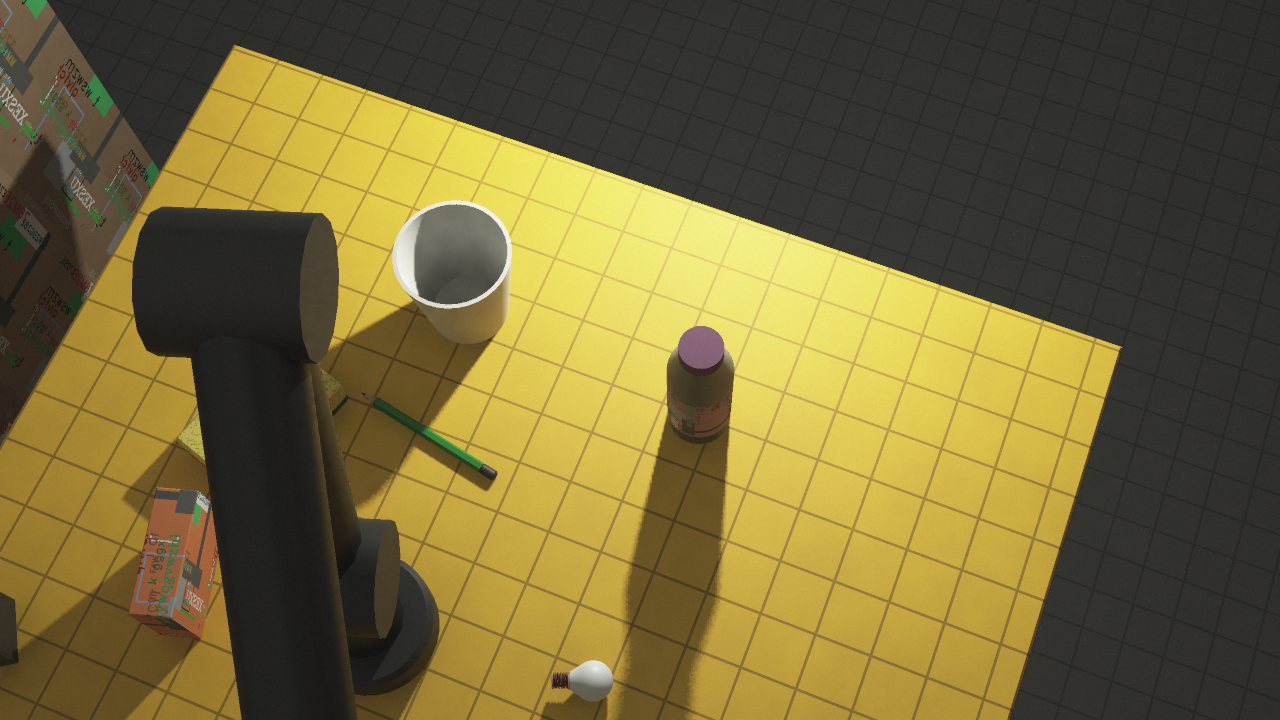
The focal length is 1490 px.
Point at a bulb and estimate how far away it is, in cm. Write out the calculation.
Position in the image: (586, 680)
Edges: (551, 680), (612, 680)
Size in pixels = 612 - 551 = 61 px
Actual size ≈ 4.1 cm
Depth = focal length * actual size / size in pixels = 1490 * 4.1 / 61 = 100.1 cm
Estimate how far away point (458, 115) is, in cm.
195.4
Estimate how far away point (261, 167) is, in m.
1.16
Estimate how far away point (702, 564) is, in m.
1.04
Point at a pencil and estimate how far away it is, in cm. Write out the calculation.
Position in the image: (432, 437)
Edges: (362, 393), (495, 476)
Size in pixels = sqrt((495 - 362)^2 + (476 - 393)^2) = 157 px
Actual size ≈ 11.8 cm
Depth = focal length * actual size / size in pixels = 1490 * 11.8 / 157 = 112.0 cm
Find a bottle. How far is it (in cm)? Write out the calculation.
Position in the image: (699, 386)
Edges: (667, 384), (732, 384)
Size in pixels = 732 - 667 = 65 px
Actual size ≈ 4.3 cm
Depth = focal length * actual size / size in pixels = 1490 * 4.3 / 65 = 98.6 cm
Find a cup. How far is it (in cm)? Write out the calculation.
Position in the image: (456, 268)
Edges: (417, 212), (505, 319)
Size in pixels = sqrt((505 - 417)^2 + (319 - 212)^2) = 139 px
Actual size ≈ 10.0 cm
Depth = focal length * actual size / size in pixels = 1490 * 10.0 / 139 = 107.2 cm
